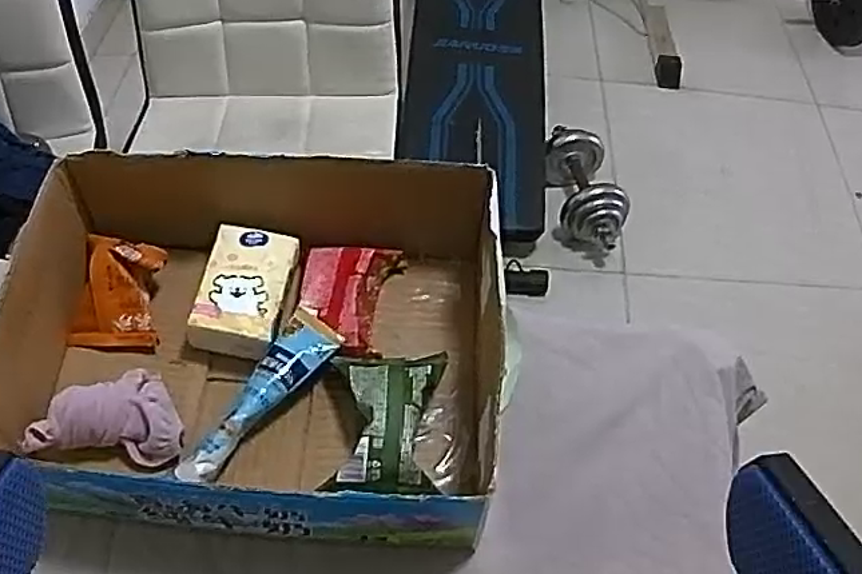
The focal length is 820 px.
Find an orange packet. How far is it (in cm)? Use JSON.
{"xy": [110, 319], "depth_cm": 54.1}
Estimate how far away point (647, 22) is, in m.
1.89
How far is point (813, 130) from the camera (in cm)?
167.6
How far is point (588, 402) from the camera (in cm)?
53.4
